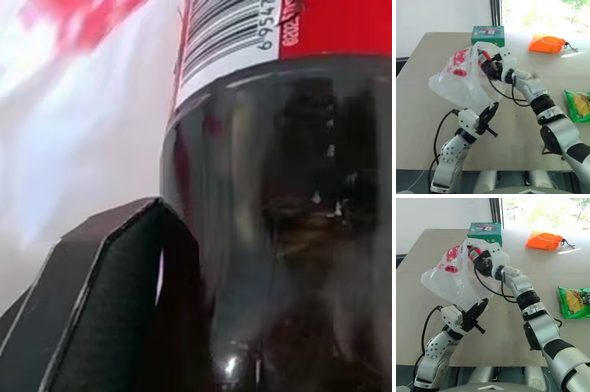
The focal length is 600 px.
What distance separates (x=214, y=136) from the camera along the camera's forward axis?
86 millimetres

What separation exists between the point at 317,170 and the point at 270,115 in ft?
0.04

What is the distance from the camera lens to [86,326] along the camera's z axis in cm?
7.0

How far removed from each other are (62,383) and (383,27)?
0.202 feet

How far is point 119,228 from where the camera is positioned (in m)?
0.09

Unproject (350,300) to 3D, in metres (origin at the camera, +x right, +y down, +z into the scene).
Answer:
(0.019, 0.013, 0.071)

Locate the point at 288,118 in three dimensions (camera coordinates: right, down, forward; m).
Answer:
(0.013, -0.011, 0.080)

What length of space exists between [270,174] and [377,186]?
1.4 cm

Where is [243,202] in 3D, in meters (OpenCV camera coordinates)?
(0.007, 0.001, 0.080)

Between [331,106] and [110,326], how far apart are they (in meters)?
0.04

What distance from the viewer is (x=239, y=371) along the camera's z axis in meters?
0.07

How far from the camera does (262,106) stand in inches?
3.23

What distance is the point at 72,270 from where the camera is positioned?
0.250ft

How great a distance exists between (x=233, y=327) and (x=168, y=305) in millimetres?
13

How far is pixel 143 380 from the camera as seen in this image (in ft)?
0.27

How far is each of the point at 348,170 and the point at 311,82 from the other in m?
0.01

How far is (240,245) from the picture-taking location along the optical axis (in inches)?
3.08

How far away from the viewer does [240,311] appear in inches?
2.94
